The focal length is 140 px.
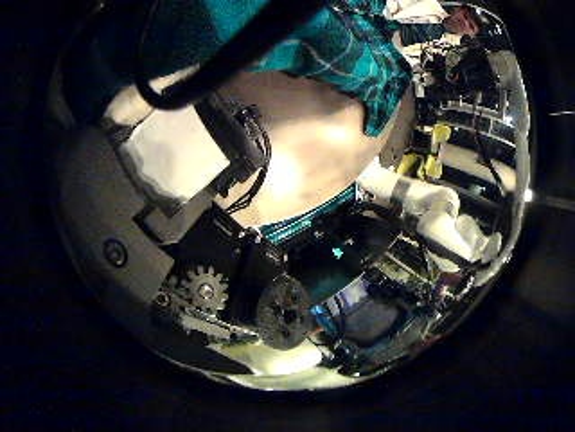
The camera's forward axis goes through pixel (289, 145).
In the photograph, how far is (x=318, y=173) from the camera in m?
0.253

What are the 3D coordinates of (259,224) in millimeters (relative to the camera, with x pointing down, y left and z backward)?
(141, 54, -221)

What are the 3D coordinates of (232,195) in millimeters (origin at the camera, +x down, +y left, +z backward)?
(74, 86, -189)

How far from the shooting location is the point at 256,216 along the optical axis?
21.4cm

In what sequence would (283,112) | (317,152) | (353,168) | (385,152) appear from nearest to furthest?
(283,112) < (317,152) < (353,168) < (385,152)

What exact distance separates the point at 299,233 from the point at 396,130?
2.240m

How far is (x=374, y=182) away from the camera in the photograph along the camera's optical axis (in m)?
0.369

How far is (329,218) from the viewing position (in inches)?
15.94

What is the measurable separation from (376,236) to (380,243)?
0.035 metres

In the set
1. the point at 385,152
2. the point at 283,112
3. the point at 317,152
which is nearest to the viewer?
the point at 283,112

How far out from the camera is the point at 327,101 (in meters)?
0.227

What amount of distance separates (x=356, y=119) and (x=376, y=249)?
0.339 metres

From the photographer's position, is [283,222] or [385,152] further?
[385,152]

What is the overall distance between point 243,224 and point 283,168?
0.395ft

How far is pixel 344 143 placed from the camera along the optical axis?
0.266m

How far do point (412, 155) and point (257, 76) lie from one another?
2.953 meters

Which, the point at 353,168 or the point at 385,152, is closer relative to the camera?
the point at 353,168

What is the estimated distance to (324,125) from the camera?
23.4 cm

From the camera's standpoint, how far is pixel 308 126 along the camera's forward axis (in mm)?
220

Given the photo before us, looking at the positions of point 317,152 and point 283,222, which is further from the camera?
point 283,222

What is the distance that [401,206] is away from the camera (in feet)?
0.944

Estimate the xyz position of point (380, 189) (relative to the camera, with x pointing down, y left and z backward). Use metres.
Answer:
(0.133, -0.272, -0.351)

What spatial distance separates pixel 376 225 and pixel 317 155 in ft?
1.169
